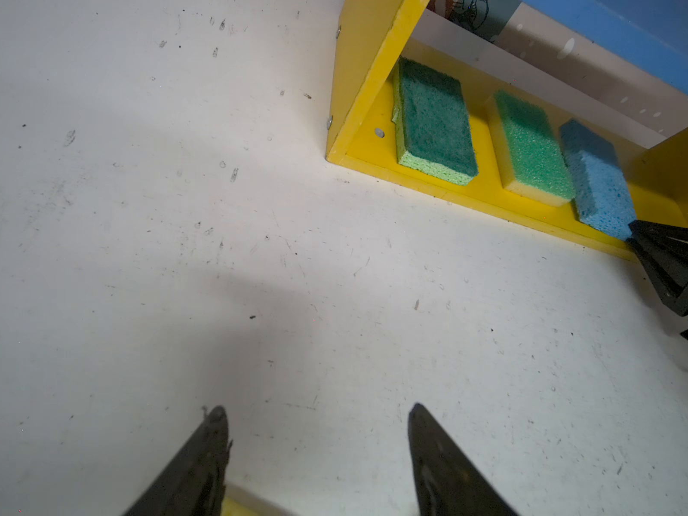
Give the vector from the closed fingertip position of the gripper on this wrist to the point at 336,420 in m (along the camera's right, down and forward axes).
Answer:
(0.004, 0.038, 0.071)

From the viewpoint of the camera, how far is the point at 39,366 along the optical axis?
12.1cm

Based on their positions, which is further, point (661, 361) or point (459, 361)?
point (661, 361)

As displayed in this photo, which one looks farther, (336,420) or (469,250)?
(469,250)

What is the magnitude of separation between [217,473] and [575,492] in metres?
0.247

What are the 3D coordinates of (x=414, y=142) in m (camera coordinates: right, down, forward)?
(0.055, -0.087, 0.239)

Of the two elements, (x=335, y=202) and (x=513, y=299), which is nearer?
(x=335, y=202)

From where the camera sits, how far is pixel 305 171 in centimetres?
22.4

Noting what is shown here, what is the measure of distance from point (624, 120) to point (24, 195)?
0.782 meters

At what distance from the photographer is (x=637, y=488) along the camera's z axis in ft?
0.777

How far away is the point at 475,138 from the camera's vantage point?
0.310 metres

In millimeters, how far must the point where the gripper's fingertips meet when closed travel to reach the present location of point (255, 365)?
76

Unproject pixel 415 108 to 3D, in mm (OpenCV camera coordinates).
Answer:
(60, -122, 257)

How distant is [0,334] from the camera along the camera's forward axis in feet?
0.391

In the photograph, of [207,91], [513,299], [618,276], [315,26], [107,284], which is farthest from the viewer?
[618,276]

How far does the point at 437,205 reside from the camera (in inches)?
10.55

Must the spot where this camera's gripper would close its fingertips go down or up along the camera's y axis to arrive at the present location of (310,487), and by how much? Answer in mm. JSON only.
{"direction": "down", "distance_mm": 61}

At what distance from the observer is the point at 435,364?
0.677 feet

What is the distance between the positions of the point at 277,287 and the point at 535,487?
0.206 m

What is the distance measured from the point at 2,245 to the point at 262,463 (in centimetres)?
16.7

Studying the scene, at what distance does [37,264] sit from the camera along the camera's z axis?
0.438ft

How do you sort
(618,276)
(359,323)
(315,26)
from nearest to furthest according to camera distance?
(359,323), (315,26), (618,276)

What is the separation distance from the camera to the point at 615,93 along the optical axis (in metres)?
0.551

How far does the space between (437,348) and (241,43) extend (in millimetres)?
290

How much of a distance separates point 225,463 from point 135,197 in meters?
0.151

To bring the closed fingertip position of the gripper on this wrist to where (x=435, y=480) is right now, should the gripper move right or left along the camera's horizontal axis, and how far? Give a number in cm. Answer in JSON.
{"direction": "right", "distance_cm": 3.3}

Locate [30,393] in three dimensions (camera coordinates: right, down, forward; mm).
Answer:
(-140, 57, 117)
